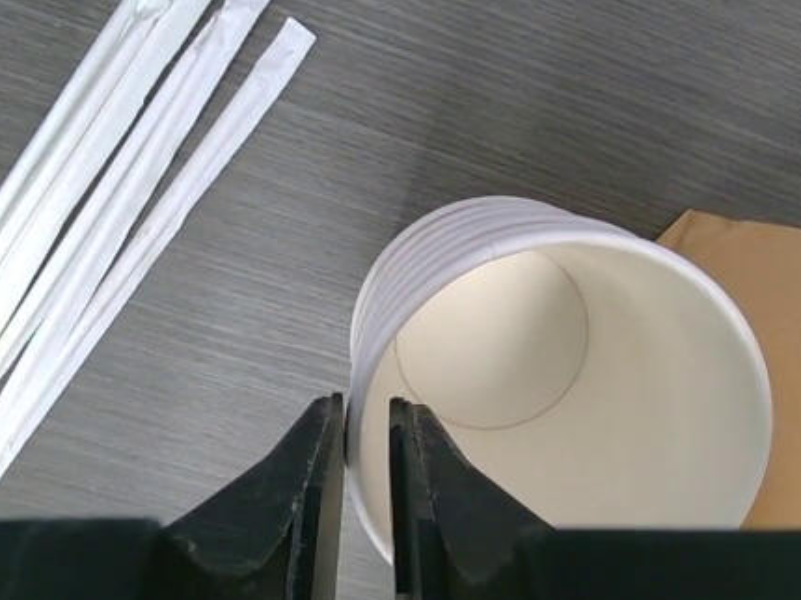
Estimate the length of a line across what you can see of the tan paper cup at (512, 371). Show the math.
True size ≈ 8.5 cm
Endpoints: (351, 387), (757, 348)
Size in pixels = √((757 - 351)² + (387 - 348)²) = 408 px
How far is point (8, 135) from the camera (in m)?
0.28
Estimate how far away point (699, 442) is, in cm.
16.9
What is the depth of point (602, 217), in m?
0.31
